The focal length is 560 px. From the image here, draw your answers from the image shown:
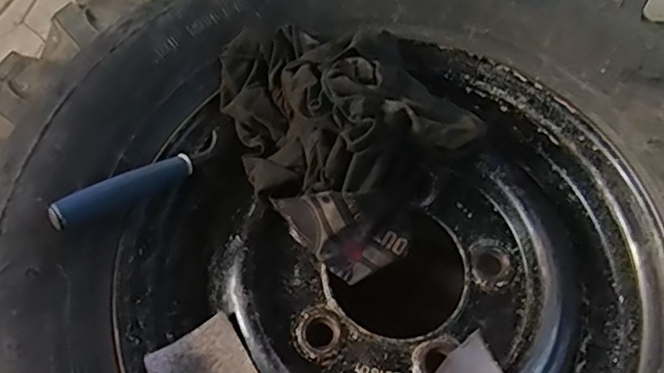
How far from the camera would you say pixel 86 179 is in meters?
0.441

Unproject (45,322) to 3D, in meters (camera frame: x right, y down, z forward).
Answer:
(-0.203, 0.096, 0.393)

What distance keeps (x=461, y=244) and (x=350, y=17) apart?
23.6 centimetres

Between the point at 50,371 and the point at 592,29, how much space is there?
1.742 ft

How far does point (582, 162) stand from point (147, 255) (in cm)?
39.0

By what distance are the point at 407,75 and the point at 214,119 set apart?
17.7 centimetres

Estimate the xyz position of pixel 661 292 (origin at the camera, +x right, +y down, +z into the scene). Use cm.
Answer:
(26.8, 8.6, 45.3)

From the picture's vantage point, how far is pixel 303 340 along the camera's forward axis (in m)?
0.442

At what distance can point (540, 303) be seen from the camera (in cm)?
45.1

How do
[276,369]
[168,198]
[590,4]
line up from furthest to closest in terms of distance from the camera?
[590,4], [168,198], [276,369]

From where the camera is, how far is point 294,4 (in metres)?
0.521

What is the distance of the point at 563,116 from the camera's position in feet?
1.702

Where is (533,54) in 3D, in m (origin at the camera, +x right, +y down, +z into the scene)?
(0.191, -0.125, 0.527)

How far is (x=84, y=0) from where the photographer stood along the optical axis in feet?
1.717

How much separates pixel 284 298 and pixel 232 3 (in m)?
0.272

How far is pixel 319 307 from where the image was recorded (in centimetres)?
45.4

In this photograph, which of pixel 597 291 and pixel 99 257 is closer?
pixel 99 257

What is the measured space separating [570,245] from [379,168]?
8.57 inches

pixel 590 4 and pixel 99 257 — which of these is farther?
pixel 590 4

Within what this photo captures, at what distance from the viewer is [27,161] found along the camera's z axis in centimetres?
43.5

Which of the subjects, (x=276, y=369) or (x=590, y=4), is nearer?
(x=276, y=369)

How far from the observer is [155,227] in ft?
1.501

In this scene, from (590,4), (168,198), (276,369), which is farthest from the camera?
(590,4)
